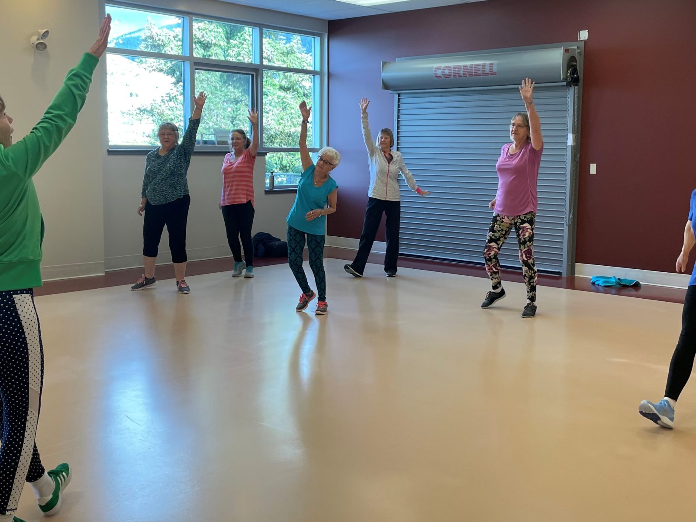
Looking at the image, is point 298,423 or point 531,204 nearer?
point 298,423

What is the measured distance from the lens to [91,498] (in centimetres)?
301

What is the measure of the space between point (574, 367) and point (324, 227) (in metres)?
2.29

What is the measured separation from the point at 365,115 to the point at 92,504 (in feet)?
18.7

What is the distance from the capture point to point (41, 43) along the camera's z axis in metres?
7.53

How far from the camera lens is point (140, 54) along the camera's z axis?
28.5ft

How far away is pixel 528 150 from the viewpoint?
20.2 ft

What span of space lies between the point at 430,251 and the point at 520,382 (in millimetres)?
5487

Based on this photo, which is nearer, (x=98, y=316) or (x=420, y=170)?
(x=98, y=316)

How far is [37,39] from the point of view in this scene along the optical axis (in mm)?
7502

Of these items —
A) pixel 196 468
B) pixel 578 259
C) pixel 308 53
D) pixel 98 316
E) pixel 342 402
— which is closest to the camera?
pixel 196 468

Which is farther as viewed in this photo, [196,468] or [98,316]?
[98,316]

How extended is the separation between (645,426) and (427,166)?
6.37 m

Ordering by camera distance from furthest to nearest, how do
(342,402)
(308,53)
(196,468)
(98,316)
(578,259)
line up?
(308,53), (578,259), (98,316), (342,402), (196,468)

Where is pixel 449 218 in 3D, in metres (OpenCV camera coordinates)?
(1.25, -0.53, 9.69)

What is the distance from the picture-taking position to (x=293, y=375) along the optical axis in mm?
4586

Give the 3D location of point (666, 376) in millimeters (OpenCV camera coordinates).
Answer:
(1890, 686, 4665)

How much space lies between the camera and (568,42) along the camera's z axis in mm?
8442

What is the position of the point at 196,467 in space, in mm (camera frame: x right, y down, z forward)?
(-627, 854, 3292)

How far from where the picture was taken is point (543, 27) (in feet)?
28.3

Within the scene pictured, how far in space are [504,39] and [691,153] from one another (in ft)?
8.21

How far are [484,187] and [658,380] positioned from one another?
5.05 metres

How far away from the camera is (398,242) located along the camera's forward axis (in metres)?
8.76
